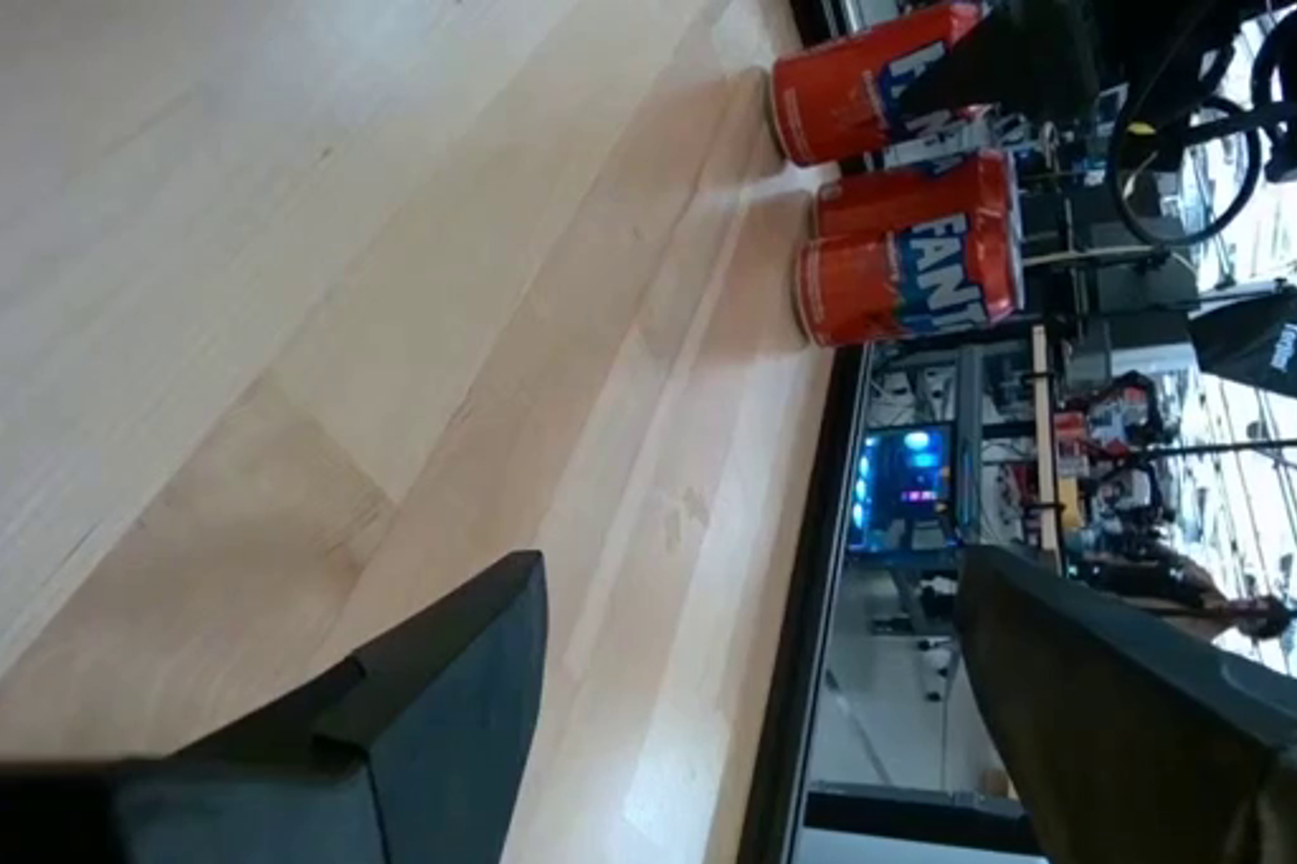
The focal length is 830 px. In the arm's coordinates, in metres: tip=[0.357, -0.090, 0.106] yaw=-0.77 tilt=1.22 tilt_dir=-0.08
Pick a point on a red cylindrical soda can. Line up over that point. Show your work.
Red cylindrical soda can: pixel (908, 282)
Going straight down, the gripper lands at: (160, 627)
Offset right in the image: about 0.342 m
Offset up in the image: about 0.216 m
Image right, in the arm's axes = (cos(yaw), sin(yaw)) = (cos(-0.77), sin(-0.77)) = (0.718, -0.696)
Image up, in the arm's axes = (-sin(yaw), cos(yaw)) = (0.696, 0.718)
Move = offset right * image right + offset up * image up = 0.342 * (0.718, -0.696) + 0.216 * (0.696, 0.718) = (0.396, -0.083) m
Goal = tip + move = (0.357, -0.090) + (0.396, -0.083) = (0.753, -0.173) m
Length of the move = sqrt(0.396^2 + (-0.083)^2) = 0.405 m
Lined up already (within 0.02 m)? 0.405 >= 0.02, so no
